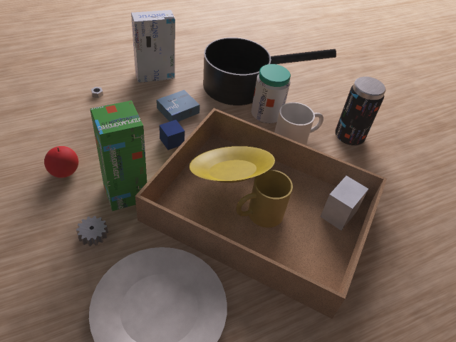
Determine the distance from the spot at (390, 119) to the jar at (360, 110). 20.9cm
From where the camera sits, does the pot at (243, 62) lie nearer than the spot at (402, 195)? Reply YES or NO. NO
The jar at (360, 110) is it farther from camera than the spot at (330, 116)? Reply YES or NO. NO
